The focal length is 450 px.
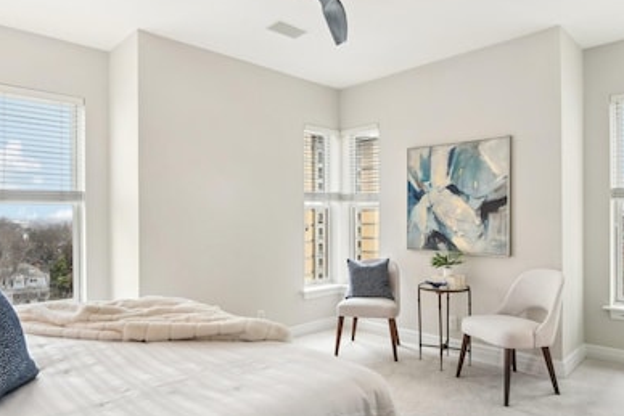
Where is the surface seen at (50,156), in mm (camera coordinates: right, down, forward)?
(-2164, -424, 3837)

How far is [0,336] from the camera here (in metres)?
1.45

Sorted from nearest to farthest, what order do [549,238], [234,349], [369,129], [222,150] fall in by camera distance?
[234,349], [549,238], [222,150], [369,129]

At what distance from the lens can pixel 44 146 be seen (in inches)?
150

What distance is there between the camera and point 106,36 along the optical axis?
3.80 m

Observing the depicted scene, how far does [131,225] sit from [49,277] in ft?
2.63

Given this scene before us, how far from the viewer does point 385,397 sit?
5.11 ft

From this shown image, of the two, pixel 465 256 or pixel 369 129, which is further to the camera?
pixel 369 129

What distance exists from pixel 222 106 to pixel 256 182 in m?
0.79

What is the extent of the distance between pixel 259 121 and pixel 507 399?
3.25 m

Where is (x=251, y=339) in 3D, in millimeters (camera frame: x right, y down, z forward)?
(-263, 588, 1996)

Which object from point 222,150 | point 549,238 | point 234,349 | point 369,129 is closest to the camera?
point 234,349

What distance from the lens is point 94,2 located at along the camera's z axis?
3.24m

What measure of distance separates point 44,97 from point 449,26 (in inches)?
131

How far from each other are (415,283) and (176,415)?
351 cm

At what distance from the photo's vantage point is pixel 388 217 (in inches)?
188

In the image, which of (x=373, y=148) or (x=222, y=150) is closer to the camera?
(x=222, y=150)

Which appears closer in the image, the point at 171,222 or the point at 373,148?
the point at 171,222

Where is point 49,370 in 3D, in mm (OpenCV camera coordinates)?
(-970, 604, 1694)

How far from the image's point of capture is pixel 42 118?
3.80m

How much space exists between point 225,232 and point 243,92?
4.49ft

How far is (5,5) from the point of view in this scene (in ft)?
10.7

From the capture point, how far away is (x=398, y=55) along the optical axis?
4.20 metres
